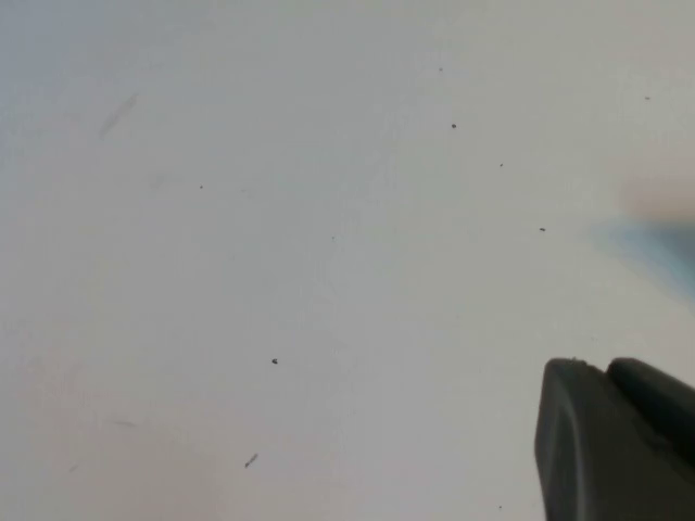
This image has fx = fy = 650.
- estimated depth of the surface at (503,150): 0.368 metres.
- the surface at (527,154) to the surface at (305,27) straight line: 0.200 metres.
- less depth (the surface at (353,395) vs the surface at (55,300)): The surface at (353,395).
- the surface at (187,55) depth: 0.447 metres.
